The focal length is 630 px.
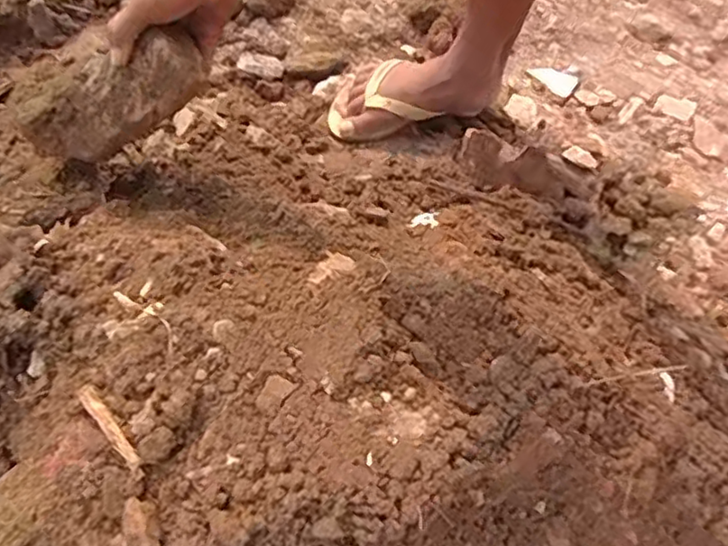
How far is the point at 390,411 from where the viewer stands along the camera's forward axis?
45.9 cm

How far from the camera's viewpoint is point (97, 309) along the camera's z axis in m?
0.496

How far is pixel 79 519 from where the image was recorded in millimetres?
419

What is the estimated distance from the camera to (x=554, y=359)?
1.712 ft

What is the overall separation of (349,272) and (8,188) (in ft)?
1.349

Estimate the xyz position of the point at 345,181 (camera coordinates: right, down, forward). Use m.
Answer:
(-0.024, -0.108, 0.748)

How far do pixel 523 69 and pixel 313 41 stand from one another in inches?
13.45

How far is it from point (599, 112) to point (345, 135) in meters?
0.416

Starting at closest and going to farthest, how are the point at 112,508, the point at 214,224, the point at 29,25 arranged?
the point at 112,508, the point at 214,224, the point at 29,25

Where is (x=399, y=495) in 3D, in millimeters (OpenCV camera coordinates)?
(22, 147, 425)

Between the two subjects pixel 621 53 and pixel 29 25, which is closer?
pixel 29 25

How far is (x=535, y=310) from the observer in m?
0.552

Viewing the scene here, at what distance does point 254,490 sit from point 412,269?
25.3cm

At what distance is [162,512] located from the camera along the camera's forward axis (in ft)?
1.395

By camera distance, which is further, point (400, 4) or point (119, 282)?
point (400, 4)

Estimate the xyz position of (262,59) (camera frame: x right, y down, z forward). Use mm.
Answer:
(-154, -323, 939)

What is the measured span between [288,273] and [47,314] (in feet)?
0.669

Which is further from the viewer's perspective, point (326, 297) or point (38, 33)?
point (38, 33)

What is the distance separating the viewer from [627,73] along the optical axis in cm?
105.3

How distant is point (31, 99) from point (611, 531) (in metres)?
0.767

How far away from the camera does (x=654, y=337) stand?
64.9 centimetres

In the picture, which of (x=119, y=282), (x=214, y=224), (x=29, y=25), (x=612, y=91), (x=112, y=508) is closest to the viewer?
(x=112, y=508)

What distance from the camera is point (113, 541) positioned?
41.9 centimetres
